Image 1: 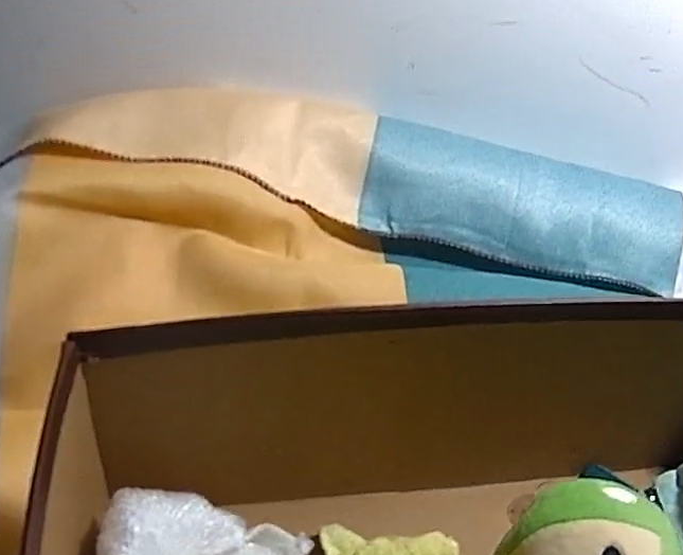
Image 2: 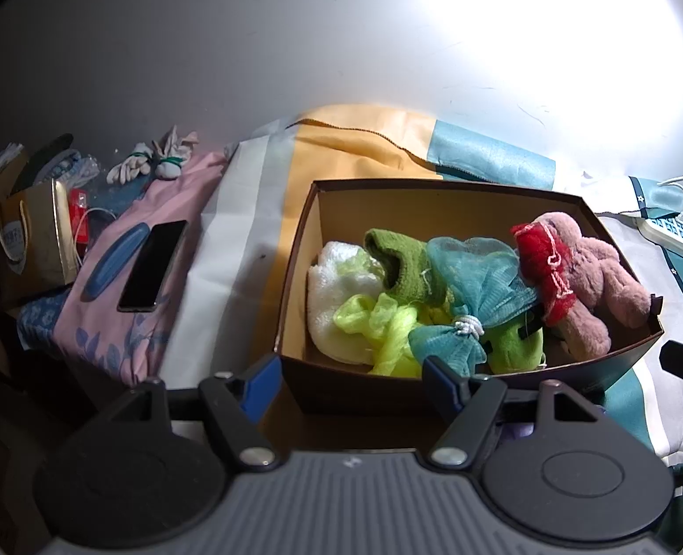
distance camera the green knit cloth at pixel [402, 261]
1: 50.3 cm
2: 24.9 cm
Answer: 2
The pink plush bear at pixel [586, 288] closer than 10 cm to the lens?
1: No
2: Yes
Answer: 1
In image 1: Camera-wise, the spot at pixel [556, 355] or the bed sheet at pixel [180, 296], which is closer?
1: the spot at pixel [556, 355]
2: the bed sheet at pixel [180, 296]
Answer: 1
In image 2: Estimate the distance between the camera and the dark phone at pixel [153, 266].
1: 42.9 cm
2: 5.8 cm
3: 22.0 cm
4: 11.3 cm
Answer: 1
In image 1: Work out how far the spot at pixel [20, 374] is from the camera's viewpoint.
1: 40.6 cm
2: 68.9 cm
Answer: 1
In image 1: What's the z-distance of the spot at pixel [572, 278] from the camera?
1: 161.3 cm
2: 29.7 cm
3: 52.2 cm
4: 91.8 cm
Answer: 3
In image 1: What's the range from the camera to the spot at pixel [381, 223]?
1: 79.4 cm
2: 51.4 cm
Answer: 2
